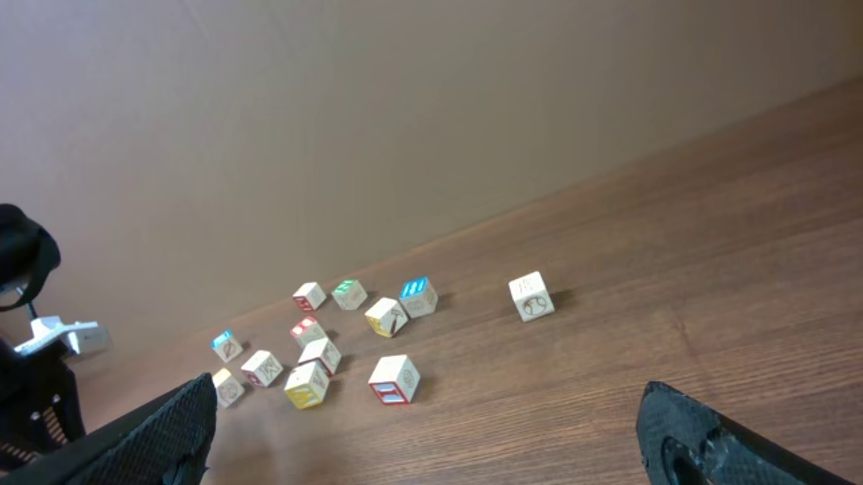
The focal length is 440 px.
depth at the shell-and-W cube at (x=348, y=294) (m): 0.569
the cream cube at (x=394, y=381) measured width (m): 0.039
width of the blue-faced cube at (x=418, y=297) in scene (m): 0.035
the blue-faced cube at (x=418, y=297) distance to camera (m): 0.474
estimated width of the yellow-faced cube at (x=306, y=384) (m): 0.041
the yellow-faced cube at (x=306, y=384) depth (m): 0.423
